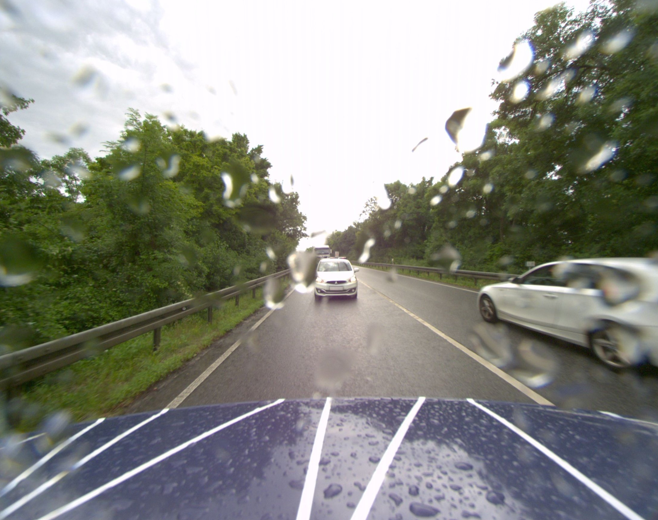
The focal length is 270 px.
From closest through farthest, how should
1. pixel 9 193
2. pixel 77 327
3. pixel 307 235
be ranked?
pixel 77 327, pixel 9 193, pixel 307 235

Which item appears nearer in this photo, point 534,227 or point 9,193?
point 9,193

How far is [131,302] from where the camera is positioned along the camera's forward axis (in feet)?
20.7

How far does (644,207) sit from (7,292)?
14.4m

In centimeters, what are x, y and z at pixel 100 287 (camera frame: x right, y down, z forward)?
(-500, 60, 601)

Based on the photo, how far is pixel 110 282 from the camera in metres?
6.37

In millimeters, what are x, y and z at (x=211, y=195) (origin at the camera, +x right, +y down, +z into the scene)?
(-5318, -2913, 12419)

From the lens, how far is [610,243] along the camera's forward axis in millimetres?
9730

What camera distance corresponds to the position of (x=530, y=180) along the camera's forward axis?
1200 centimetres

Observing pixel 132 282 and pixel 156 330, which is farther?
pixel 132 282

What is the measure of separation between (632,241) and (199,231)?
50.6ft

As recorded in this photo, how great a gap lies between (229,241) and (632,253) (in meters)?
17.9

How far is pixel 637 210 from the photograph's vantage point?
8044mm

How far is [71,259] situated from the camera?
226 inches

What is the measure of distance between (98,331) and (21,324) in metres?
1.80

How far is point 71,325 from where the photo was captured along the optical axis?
4.99 meters

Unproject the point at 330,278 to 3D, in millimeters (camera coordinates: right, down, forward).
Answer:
(77, 662, 10010)

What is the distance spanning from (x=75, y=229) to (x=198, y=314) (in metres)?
5.82

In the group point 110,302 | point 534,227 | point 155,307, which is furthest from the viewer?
point 534,227

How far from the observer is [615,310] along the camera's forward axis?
11.2 feet

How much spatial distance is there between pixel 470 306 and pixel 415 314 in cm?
237

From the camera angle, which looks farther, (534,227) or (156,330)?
(534,227)

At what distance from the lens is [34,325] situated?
380 cm
